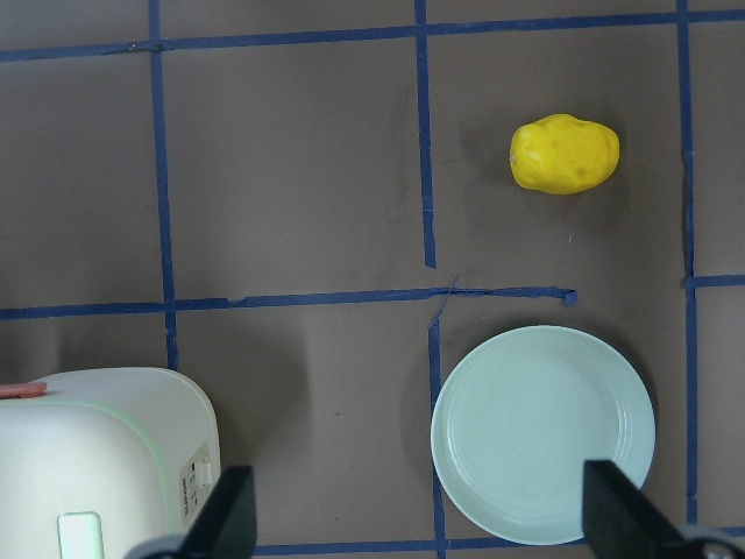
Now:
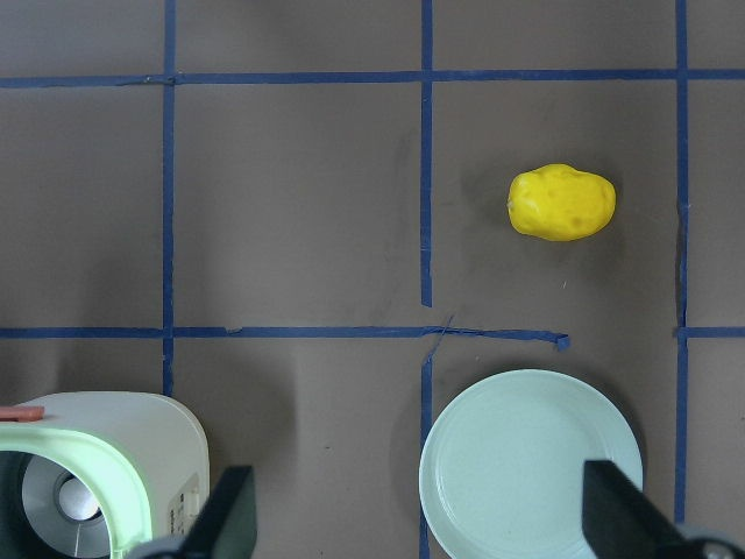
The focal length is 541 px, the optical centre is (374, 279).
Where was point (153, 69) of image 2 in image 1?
[137, 36]
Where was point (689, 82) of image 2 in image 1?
[690, 25]
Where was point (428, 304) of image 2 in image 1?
[433, 265]
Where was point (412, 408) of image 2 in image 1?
[420, 371]
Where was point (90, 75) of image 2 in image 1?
[73, 45]
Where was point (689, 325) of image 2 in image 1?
[697, 274]
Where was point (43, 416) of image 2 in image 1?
[45, 392]
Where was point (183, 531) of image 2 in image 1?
[196, 501]
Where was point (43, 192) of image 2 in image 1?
[33, 169]
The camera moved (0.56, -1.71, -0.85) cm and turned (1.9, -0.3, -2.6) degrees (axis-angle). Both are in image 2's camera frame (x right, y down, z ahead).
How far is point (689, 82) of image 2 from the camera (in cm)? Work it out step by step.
Match in image 1: (690, 25)
Lens distortion: small
Corrected for the turn = (690, 25) rotated by (-1.9, 0.3, 2.6) degrees = (700, 60)
Parallax in y = 60 - 82 = -22 px
Pixels from centre = 60 - 279 = -219 px
Depth = (focal length * move down - pixels from centre * move ahead) / parallax = (541 * (-1.71) - (-219) * (-0.85)) / (-22) = (-925.11 - 186.15) / (-22) = -1111.26 / (-22) = 50.5 cm
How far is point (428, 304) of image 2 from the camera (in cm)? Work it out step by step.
Match in image 1: (433, 265)
Lens distortion: small
Corrected for the turn = (433, 265) rotated by (-1.9, 0.3, 2.6) degrees = (436, 286)
Parallax in y = 286 - 304 = -18 px
Pixels from centre = 286 - 279 = 7 px
Depth = (focal length * move down - pixels from centre * move ahead) / parallax = (541 * (-1.71) - 7 * (-0.85)) / (-18) = (-925.11 - (-5.95)) / (-18) = -919.16 / (-18) = 51.1 cm
